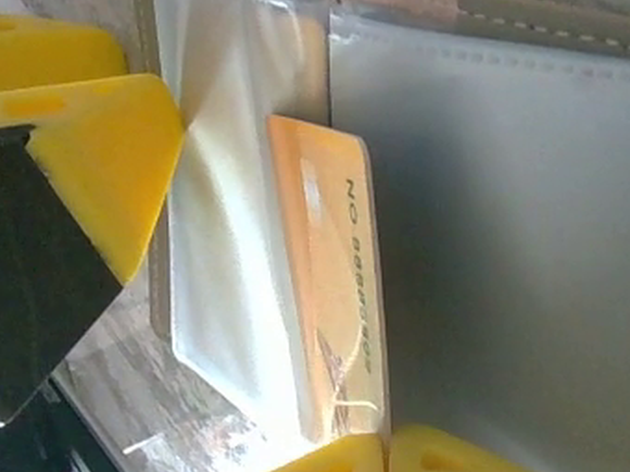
- the point at (477, 187) z-depth: 9.9 centimeters
- range to the point at (588, 337): 9.2 centimeters
- the point at (100, 217) depth estimate: 13.6 centimeters
